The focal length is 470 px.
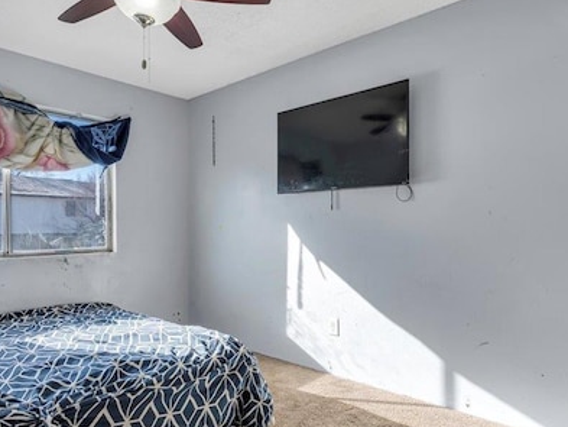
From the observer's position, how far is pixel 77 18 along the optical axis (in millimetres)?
2170

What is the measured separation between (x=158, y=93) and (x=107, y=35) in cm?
108

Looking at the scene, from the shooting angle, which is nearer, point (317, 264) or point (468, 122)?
point (468, 122)

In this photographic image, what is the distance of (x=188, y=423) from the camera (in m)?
2.11

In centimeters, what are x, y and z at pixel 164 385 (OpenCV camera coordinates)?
(-51, 74, 207)

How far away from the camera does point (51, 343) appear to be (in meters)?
2.45

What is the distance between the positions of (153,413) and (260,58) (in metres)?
2.32

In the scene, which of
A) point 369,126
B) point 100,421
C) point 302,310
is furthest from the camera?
point 302,310

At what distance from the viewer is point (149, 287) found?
12.8ft

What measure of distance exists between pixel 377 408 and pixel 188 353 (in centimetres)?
111

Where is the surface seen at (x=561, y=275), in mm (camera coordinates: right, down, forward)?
(1309, 292, 2133)

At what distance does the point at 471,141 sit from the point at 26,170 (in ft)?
9.30

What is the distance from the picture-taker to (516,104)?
7.41ft

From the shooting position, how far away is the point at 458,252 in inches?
97.5

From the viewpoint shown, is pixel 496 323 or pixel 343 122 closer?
pixel 496 323

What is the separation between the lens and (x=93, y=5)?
2.07 m

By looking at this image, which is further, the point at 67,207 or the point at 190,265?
the point at 190,265

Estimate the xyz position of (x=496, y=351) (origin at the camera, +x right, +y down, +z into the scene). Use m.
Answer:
(1.09, 0.70, 2.34)

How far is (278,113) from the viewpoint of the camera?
11.1 ft

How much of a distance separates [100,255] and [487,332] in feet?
9.06

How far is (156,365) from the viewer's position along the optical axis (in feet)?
6.99

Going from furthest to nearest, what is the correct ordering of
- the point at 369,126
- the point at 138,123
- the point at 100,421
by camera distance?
the point at 138,123 > the point at 369,126 > the point at 100,421

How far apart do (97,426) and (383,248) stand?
1729 millimetres
